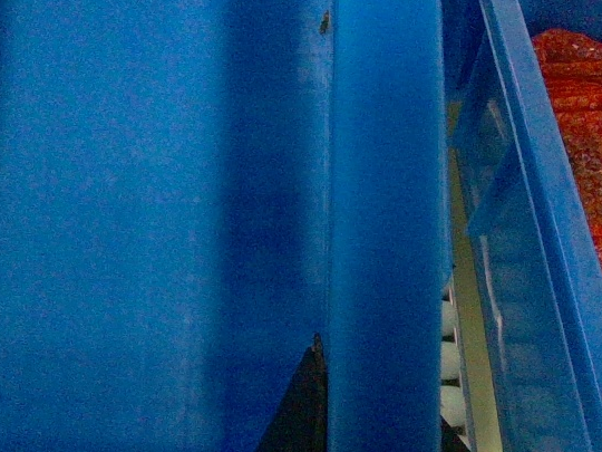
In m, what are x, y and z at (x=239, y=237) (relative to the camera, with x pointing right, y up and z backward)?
(-0.032, -0.006, -0.234)

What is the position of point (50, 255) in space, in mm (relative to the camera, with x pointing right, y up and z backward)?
(-136, -16, -240)

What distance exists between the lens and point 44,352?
22.6 centimetres

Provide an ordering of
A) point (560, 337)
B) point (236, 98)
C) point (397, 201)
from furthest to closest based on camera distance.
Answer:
point (236, 98) > point (560, 337) > point (397, 201)

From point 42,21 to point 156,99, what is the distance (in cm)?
9.4

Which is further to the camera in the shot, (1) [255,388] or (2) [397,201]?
(1) [255,388]

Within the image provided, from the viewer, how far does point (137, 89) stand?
25.9 cm

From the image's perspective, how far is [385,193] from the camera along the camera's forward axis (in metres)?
0.064

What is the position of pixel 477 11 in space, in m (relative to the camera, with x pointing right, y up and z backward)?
(0.108, 0.131, -0.278)

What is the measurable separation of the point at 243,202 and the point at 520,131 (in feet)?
0.478

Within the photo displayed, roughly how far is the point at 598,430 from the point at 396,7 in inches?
6.57

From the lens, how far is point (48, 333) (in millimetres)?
229

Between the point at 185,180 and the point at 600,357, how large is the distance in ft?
0.677

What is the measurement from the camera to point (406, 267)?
63 mm

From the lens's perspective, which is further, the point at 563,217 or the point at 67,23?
the point at 67,23

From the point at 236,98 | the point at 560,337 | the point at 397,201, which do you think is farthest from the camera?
the point at 236,98

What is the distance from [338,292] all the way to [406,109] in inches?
1.11

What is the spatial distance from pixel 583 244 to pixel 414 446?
164mm

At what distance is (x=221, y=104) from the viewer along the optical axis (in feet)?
0.834

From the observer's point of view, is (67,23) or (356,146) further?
(67,23)

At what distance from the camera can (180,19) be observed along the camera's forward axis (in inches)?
10.72

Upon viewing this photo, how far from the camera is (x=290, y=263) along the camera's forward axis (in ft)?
0.765

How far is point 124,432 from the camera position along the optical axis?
0.211m
